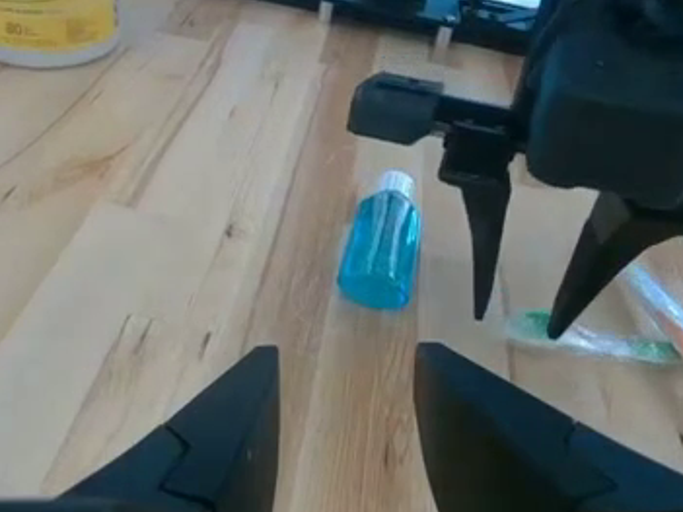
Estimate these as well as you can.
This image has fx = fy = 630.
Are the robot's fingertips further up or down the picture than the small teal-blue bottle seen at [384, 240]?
Down
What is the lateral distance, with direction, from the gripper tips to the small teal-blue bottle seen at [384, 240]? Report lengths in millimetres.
Right: 33 mm
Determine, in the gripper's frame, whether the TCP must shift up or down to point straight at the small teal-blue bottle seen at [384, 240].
Down
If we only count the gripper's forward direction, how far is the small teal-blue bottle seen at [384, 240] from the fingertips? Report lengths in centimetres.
20.5 cm
